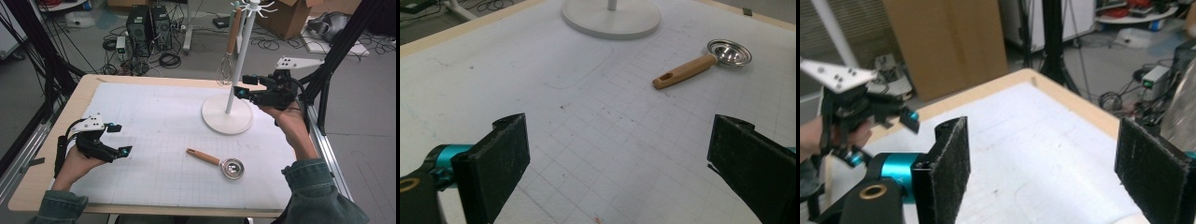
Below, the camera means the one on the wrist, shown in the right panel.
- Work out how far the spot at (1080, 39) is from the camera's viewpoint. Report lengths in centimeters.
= 268.9
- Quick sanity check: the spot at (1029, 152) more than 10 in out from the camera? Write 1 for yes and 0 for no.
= 1
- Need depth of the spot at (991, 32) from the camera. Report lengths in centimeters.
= 206.9
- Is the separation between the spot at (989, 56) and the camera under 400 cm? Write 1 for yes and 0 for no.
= 1
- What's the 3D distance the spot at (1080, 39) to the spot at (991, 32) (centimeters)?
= 107.1
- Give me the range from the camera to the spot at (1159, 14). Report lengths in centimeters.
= 258.8
